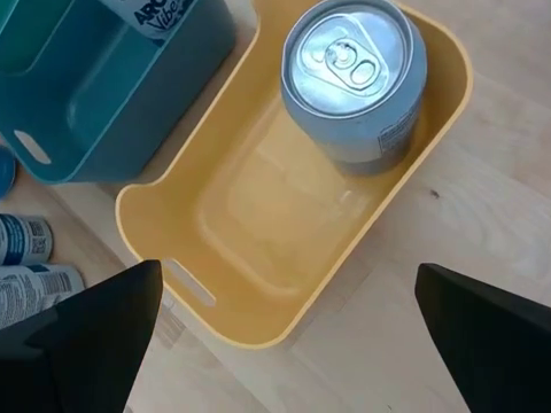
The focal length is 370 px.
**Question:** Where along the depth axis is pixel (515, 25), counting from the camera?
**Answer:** 10.0 inches.

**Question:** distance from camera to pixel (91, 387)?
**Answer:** 2.7 inches.

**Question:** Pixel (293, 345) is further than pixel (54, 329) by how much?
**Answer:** 8.5 inches.

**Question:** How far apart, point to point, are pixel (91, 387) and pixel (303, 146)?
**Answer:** 9.4 inches.

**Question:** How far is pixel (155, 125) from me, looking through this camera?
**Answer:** 11.5 inches.

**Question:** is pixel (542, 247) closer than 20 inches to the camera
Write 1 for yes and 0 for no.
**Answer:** 1

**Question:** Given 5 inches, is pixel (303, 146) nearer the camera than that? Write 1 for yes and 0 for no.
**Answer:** 0

